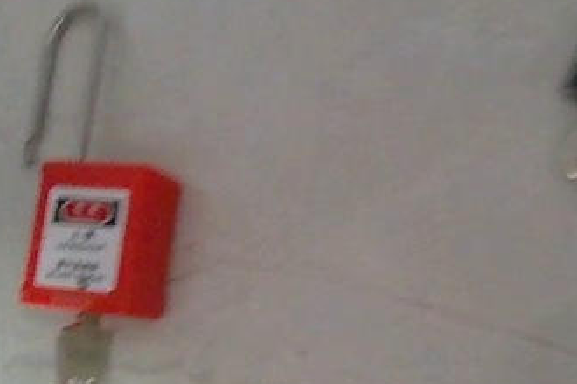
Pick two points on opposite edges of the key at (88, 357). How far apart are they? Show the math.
True size ~ 1.7 cm
Endpoints: (57, 355), (109, 359)
Size in pixels = sqrt((109 - 57)**2 + (359 - 355)**2) = 52 px
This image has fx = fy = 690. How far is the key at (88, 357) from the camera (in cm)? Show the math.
Distance = focal length * true size / size in pixels = 690 * 1.7 / 52 = 22.6 cm
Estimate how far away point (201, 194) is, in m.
0.22
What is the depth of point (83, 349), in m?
0.22
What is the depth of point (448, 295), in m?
0.19
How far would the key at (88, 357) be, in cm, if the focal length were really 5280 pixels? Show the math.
Distance = focal length * true size / size in pixels = 5280 * 1.7 / 52 = 172.6 cm
